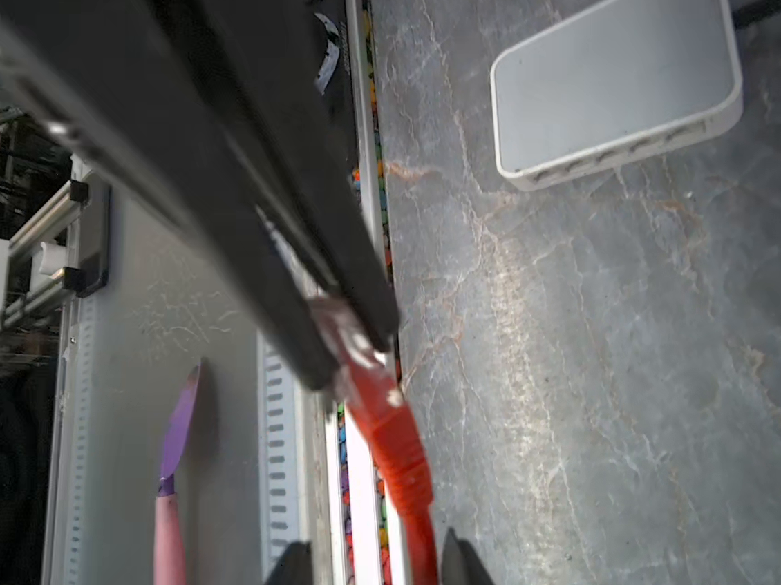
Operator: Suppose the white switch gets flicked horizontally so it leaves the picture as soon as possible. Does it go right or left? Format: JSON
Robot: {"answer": "right"}
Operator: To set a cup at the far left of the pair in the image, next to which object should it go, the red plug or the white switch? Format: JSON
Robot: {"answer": "the red plug"}
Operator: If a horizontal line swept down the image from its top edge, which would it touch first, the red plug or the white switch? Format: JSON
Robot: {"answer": "the white switch"}
